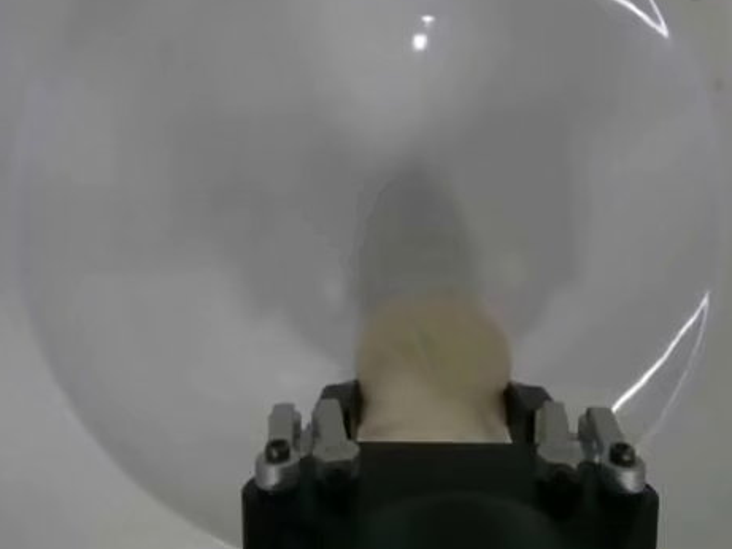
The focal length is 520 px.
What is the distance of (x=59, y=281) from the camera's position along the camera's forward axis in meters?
0.240

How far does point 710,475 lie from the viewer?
0.842 feet

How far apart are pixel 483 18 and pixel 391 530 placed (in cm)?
22.8

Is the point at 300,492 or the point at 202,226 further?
the point at 202,226

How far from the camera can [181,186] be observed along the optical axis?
245 mm

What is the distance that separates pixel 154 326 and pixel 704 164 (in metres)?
0.278

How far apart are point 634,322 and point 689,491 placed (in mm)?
94

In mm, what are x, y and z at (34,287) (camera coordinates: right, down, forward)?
(-145, 6, 239)

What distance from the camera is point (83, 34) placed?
0.232 m

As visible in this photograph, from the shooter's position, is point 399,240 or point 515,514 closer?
point 515,514

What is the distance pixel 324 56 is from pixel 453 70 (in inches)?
2.44

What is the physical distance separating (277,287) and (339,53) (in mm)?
115

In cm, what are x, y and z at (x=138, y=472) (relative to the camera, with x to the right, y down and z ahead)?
(-10.3, 9.0, 24.6)

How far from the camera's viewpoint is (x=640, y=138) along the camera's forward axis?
0.248 m

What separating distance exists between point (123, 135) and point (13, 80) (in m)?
0.061

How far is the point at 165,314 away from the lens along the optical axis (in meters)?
0.247

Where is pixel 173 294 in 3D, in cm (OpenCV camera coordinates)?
(-8.8, 0.9, 24.7)

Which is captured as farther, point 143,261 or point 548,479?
point 143,261

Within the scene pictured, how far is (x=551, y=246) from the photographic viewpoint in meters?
0.252

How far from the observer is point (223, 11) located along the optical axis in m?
0.239

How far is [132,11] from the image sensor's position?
233mm
